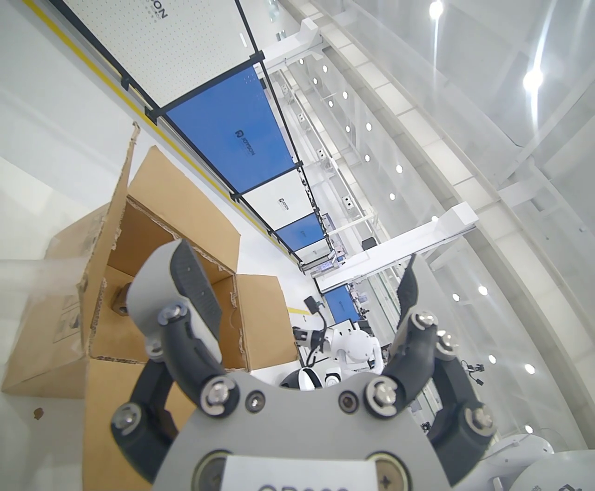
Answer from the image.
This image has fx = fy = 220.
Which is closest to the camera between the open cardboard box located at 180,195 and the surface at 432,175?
the open cardboard box located at 180,195
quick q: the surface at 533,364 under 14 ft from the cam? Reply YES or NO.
NO
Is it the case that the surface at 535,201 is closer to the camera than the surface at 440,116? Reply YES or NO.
YES
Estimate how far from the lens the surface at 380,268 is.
26.3 ft
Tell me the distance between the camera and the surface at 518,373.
23.4 ft
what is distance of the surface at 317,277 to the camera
27.2 ft
